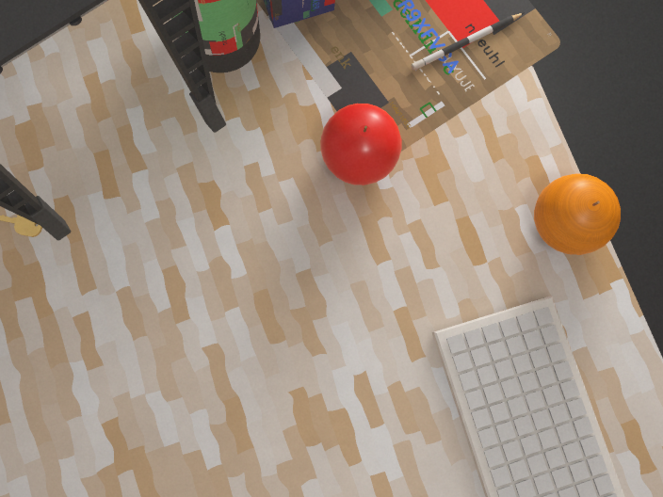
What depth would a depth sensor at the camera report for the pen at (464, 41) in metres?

0.704

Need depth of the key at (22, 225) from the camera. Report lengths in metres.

0.645

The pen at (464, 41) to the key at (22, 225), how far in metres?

0.512

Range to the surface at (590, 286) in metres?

0.667

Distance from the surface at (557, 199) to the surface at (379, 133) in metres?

0.186

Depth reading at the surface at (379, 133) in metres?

0.608

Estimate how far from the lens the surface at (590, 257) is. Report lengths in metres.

0.673

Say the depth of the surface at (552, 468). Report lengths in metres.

0.617

